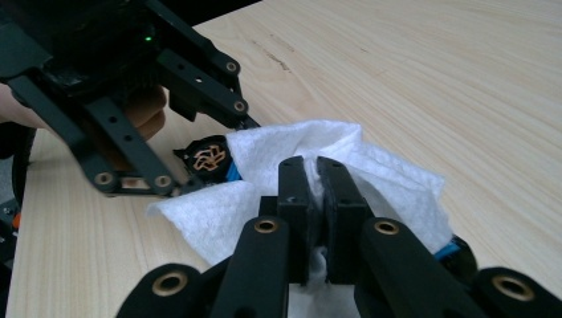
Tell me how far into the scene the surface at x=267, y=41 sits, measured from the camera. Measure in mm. The camera is 356 millimeters from the surface at x=267, y=41.
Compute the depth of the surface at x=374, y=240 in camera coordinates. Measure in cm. It's roughly 6.2 centimeters from the lens.
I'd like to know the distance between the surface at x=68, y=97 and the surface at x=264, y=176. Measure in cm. They're about 8.9 centimeters apart.
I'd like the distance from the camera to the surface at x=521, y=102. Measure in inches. Somewhere near 8.7 inches.
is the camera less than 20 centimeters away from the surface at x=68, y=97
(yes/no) Yes
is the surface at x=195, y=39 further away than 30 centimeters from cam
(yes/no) No
